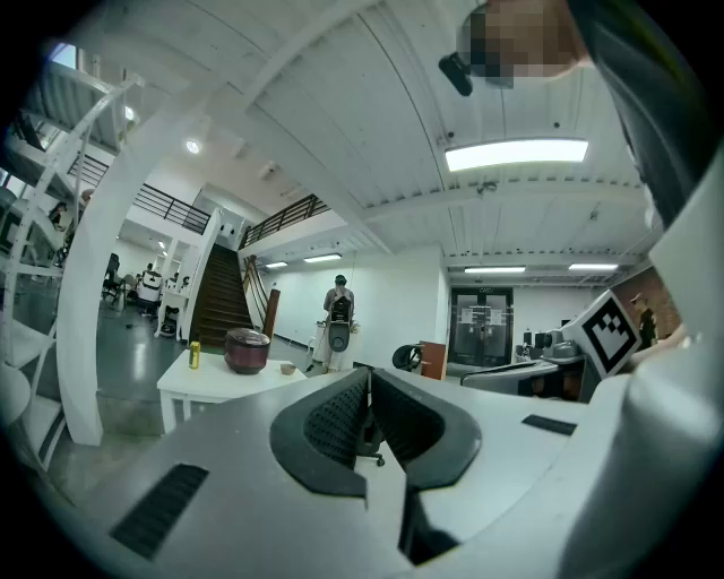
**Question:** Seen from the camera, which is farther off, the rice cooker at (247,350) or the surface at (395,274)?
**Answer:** surface at (395,274)

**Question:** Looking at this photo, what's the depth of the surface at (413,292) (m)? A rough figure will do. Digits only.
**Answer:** 3.1

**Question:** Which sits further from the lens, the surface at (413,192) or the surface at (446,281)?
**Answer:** surface at (446,281)

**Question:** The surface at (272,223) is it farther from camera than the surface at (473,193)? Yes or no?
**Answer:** Yes.

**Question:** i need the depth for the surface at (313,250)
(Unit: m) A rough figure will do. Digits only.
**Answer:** 4.4

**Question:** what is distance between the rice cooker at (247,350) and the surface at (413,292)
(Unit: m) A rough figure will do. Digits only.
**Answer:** 2.8

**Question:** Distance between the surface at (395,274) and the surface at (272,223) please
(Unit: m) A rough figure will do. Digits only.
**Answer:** 4.2

